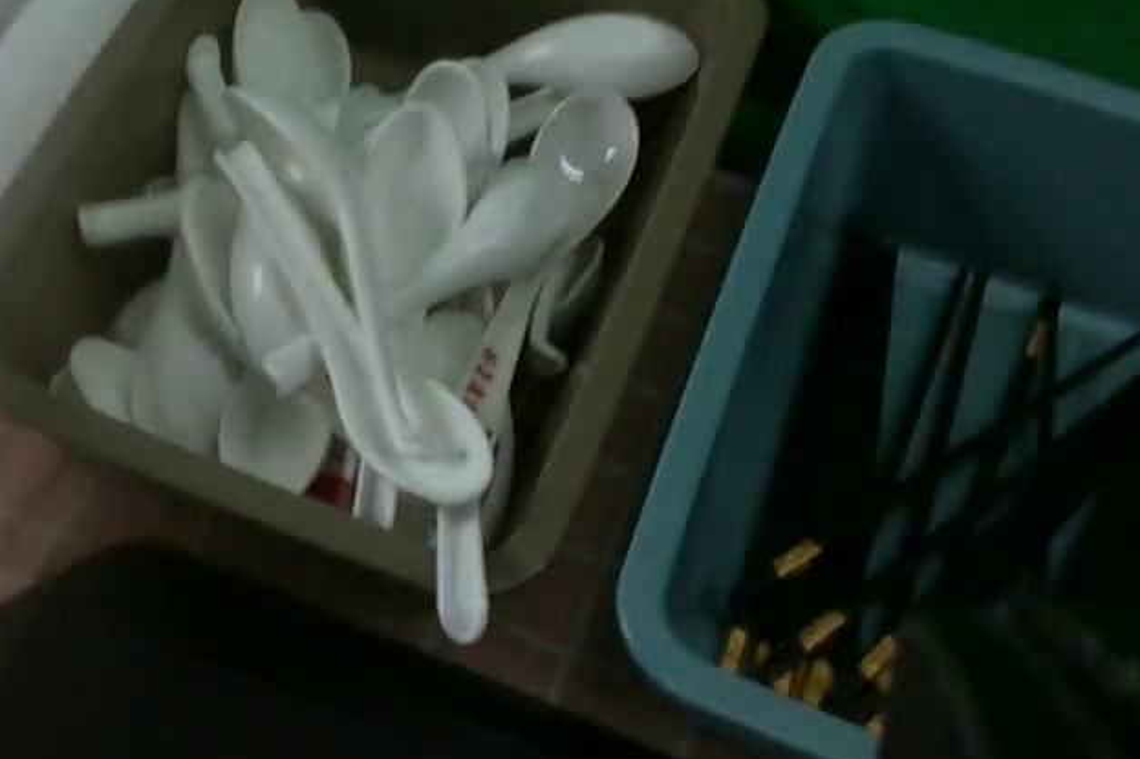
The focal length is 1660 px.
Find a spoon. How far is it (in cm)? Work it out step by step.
Location: (604, 50)
Endpoints: (511, 42), (698, 63)
Size in the image = √((698 − 511)² + (63 − 42)²) = 188 px
Actual size ≈ 7.3 cm
Distance from the camera = focal length × actual size ÷ size in the image = 1660 × 7.3 ÷ 188 = 64.5 cm
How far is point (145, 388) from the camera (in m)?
0.583
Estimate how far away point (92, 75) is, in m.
0.607
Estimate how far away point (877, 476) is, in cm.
63.2
